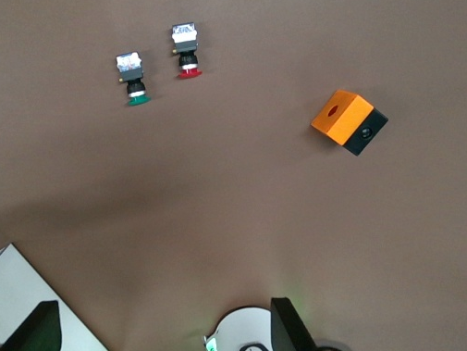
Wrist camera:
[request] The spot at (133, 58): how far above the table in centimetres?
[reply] 2.6cm
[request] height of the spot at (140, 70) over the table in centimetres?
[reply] 2.5cm
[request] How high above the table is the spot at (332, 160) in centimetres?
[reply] 0.0cm
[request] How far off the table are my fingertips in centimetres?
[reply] 46.7cm
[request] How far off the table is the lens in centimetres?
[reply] 60.0cm
